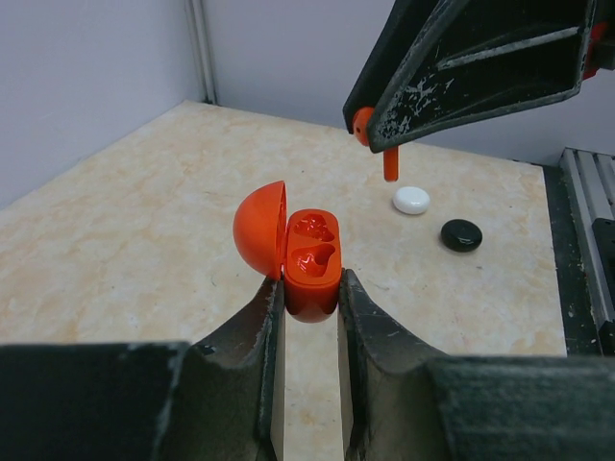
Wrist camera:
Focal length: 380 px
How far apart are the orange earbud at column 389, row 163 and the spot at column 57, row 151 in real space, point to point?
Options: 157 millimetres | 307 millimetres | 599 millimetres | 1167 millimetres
599 millimetres
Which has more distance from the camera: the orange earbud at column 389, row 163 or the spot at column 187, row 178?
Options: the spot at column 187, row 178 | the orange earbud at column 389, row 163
the spot at column 187, row 178
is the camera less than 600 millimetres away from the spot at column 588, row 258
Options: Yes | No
Yes
